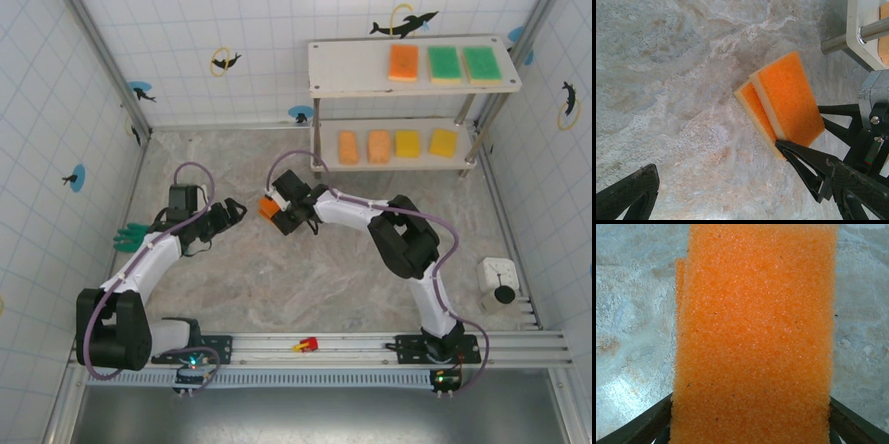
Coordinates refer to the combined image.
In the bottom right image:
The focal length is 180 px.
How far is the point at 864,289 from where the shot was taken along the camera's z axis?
0.126 metres

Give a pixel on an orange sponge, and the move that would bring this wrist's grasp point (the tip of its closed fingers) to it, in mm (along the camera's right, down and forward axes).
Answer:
(754, 329), offset (3, -37, -12)

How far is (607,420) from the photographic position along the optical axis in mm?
113

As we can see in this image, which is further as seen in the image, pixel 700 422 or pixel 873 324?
pixel 873 324

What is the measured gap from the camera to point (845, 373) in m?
0.120

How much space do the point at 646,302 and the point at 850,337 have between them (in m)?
0.142

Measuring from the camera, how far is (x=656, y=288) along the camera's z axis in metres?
0.122

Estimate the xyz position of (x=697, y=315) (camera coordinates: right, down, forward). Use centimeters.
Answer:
(-2.2, -0.9, 8.4)

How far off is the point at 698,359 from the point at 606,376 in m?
0.078

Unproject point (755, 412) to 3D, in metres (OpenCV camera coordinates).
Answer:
(0.005, 0.034, 0.078)

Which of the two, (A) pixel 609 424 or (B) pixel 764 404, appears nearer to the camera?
(B) pixel 764 404

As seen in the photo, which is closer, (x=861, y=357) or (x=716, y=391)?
(x=716, y=391)

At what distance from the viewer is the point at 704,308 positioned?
84 mm

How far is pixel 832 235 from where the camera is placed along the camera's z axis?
0.423ft

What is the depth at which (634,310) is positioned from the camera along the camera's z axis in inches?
4.72

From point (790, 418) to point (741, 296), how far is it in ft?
0.194

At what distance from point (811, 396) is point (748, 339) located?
3.8 cm

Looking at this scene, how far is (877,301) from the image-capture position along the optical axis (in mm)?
125
